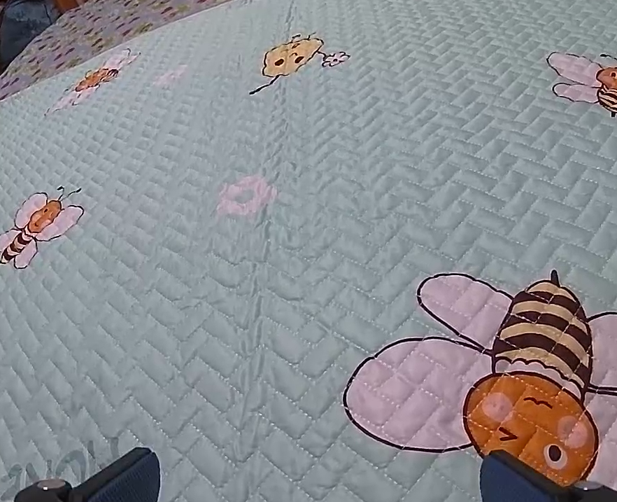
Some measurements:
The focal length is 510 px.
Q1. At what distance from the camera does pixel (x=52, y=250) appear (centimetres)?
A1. ~45.9 cm

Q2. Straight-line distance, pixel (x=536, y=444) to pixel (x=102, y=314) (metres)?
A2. ~0.309 m

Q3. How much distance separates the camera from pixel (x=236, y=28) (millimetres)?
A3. ~745 mm

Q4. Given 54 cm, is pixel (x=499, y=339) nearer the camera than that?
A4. Yes

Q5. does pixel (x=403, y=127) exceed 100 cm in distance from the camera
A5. No

